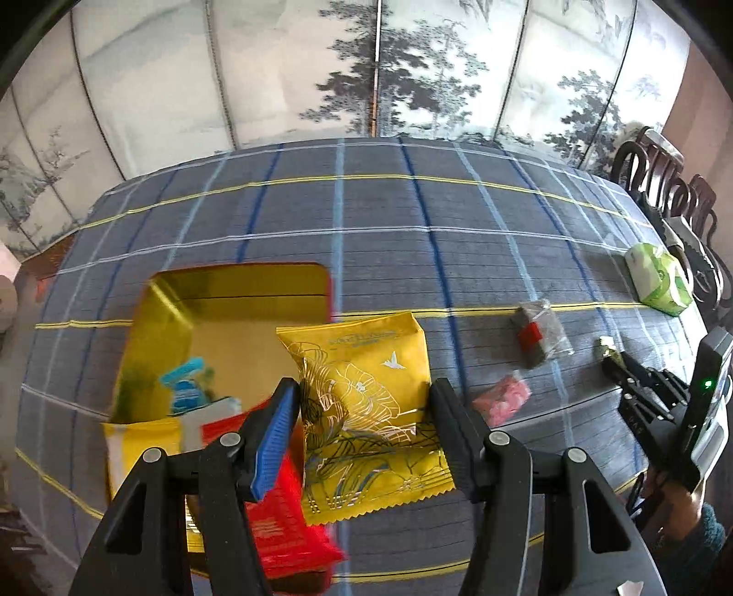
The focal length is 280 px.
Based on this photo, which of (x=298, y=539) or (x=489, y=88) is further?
(x=489, y=88)

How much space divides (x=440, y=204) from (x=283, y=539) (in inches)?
14.52

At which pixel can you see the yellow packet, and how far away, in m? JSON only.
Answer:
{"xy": [367, 413], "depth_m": 0.096}

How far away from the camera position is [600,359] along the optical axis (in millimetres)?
227

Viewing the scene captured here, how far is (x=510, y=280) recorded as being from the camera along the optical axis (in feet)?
0.899

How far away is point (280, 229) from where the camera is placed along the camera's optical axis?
0.993 ft

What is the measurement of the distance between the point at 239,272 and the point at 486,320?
225 mm

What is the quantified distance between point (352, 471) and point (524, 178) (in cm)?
50.2

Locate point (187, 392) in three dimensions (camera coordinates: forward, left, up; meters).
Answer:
(0.179, 0.136, -0.061)

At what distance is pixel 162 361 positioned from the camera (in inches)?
8.52

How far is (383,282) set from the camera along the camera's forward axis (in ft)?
0.877

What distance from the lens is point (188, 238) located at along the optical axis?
0.299 meters

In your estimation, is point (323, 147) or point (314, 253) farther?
point (323, 147)

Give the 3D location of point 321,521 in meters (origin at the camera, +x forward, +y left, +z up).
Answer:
(0.078, 0.015, -0.073)

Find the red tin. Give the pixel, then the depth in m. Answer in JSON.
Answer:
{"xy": [238, 293], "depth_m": 0.240}

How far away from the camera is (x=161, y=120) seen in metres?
0.606

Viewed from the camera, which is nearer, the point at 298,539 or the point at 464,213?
the point at 298,539

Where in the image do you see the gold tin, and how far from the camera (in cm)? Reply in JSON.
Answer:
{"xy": [220, 316], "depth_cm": 24.4}

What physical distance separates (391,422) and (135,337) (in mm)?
223

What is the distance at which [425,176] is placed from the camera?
0.366 m
